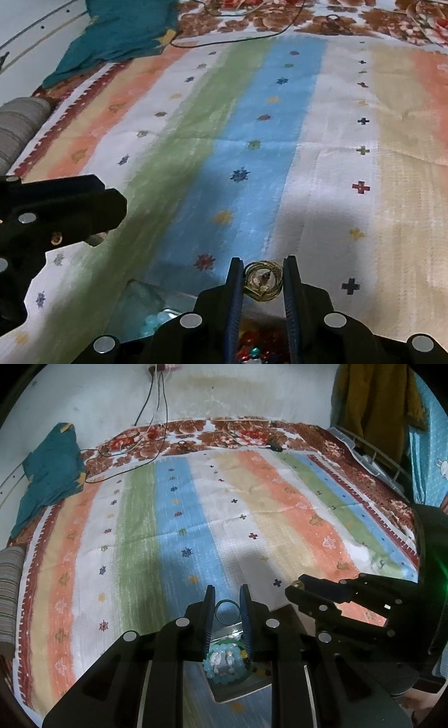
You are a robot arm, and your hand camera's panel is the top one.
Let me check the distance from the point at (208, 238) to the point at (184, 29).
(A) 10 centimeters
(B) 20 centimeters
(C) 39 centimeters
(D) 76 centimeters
D
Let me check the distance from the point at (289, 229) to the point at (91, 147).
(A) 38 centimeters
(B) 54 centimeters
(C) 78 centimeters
A
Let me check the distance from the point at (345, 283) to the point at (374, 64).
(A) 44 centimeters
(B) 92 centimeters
A
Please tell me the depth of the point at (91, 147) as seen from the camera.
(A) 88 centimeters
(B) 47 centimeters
B
